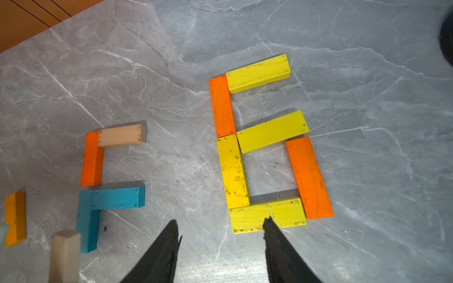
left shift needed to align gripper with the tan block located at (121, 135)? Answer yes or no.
Yes.
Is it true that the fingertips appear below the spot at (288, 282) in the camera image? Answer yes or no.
No.
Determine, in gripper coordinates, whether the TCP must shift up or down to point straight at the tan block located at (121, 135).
Down.
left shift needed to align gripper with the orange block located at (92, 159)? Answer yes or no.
Yes.
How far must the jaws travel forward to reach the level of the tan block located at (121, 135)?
Approx. 18.3 centimetres.
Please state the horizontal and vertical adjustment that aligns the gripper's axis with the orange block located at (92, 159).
Left: 23.0 centimetres; down: 6.8 centimetres.
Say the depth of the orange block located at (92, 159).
Approximately 28.0 centimetres.
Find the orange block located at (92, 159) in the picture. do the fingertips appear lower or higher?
Lower.
